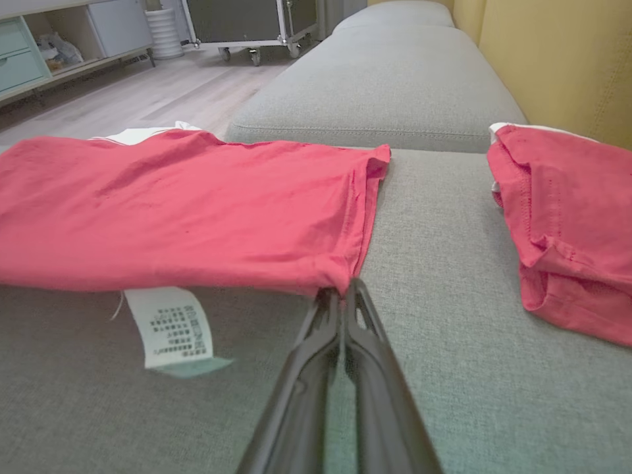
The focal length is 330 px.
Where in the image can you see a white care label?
(170,325)

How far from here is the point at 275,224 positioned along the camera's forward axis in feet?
0.73

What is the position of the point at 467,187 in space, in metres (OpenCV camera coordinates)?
(0.139, -0.045, 0.292)

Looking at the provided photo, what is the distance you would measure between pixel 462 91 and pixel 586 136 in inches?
9.29

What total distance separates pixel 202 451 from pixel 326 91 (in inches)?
24.05

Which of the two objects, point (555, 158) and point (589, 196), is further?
point (555, 158)

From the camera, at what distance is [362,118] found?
0.55 m

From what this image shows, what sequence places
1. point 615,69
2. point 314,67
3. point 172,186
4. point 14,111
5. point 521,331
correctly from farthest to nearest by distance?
1. point 14,111
2. point 314,67
3. point 615,69
4. point 172,186
5. point 521,331

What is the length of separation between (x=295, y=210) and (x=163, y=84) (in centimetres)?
250.2

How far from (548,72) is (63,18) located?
293.3 centimetres

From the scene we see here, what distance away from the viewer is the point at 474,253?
219mm

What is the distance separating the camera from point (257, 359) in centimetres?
17.1

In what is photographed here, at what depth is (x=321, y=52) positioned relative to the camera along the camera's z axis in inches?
35.64

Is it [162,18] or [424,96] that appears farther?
[162,18]

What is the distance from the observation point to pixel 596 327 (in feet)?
0.53

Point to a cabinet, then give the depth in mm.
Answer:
(2, 59), 1773 mm

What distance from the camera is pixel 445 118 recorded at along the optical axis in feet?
1.71

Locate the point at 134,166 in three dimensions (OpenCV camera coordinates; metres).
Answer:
(-0.156, -0.061, 0.294)

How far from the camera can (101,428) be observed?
0.502ft
